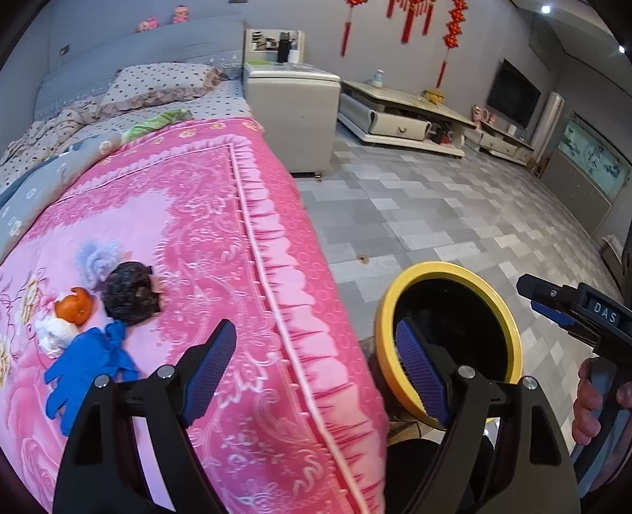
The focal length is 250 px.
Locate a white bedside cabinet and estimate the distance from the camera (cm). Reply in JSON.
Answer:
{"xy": [292, 115], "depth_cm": 105.1}

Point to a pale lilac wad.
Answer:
[98, 259]

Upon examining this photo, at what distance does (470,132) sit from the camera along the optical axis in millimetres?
2609

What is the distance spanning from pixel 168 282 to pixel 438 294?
16.81 inches

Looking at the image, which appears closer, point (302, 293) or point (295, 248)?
point (302, 293)

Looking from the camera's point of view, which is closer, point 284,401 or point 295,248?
point 284,401

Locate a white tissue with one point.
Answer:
[56, 332]

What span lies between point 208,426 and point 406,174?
1.80 metres

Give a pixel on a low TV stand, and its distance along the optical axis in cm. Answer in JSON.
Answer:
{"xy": [396, 115], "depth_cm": 170.1}

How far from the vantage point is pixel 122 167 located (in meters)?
0.43

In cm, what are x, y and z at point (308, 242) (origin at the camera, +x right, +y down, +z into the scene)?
(-1.0, -1.9, 33.1)

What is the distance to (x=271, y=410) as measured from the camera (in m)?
0.16

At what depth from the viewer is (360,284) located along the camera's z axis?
91.9cm

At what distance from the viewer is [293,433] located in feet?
0.50

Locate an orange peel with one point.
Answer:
(74,306)

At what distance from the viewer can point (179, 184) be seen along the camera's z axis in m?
0.37

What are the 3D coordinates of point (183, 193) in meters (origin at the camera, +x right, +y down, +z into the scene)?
(-0.216, -0.103, 0.351)

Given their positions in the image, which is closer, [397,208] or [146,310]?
[146,310]

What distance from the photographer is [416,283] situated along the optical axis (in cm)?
37.2

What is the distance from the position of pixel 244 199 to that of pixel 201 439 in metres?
0.31

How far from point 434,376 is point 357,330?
751 mm

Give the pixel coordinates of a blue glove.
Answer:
[92, 364]

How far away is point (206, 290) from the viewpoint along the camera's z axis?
244 millimetres
